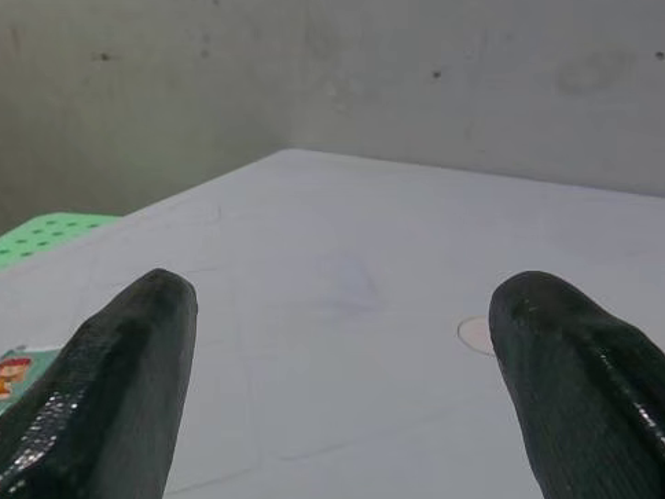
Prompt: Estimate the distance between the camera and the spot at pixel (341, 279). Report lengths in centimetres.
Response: Roughly 44.3 centimetres.

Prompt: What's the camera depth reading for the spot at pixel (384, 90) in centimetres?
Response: About 83.4 centimetres from the camera.

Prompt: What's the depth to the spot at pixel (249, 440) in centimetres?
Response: It's roughly 27.8 centimetres from the lens.

